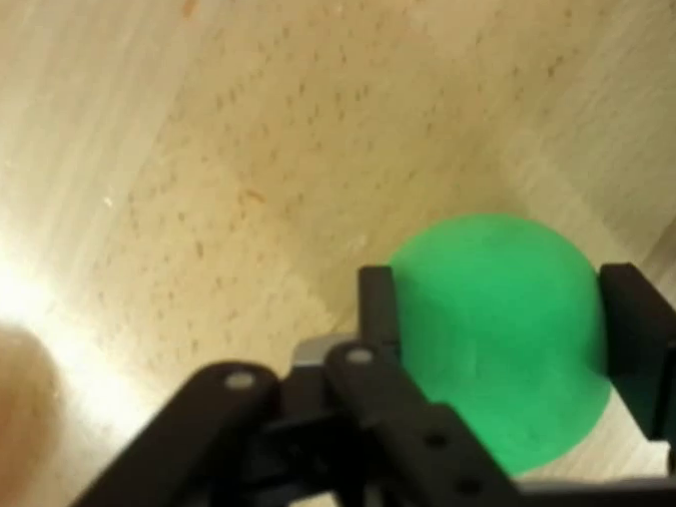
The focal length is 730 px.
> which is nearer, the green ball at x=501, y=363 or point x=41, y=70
The green ball at x=501, y=363, I think.
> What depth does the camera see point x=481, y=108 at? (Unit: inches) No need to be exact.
Looks like 8 inches.
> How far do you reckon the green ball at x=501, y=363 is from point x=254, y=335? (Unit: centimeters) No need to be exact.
Around 8 centimeters.
